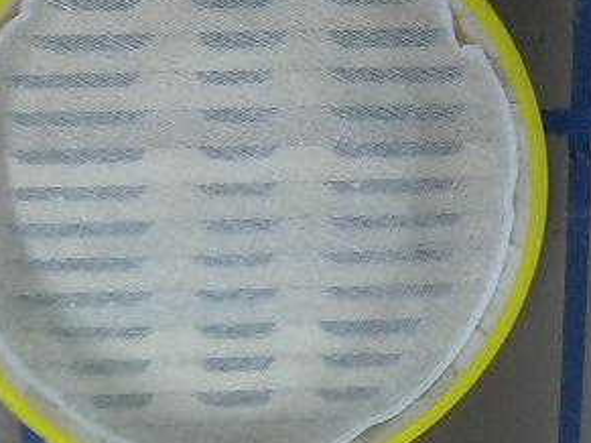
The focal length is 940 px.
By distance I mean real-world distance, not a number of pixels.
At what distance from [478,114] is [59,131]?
0.157 metres

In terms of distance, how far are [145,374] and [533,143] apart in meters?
0.170

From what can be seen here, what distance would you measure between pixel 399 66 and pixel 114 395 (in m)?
0.168

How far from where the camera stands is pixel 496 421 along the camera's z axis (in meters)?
0.420

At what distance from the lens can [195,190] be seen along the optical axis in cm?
36.4

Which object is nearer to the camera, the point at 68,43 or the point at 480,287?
the point at 68,43

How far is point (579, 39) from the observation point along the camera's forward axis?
1.302ft

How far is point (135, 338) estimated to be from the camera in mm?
370

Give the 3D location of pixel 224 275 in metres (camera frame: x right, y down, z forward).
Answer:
(-0.028, 0.021, 0.371)

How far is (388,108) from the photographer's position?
1.198 ft

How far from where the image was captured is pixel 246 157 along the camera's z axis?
0.364m

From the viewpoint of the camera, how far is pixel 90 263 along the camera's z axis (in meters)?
0.363

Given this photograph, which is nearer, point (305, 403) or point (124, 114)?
point (124, 114)

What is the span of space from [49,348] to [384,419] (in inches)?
5.32

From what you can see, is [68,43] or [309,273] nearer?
[68,43]

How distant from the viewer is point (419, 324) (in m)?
0.380

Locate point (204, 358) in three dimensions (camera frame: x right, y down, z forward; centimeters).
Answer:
(-3.7, 5.5, 37.4)

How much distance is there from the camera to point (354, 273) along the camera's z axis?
0.375 metres

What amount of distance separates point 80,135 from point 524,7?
0.183 m

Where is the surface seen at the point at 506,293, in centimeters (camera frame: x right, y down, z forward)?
(7.7, 2.7, 35.2)

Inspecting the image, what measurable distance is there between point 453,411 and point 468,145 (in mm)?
123
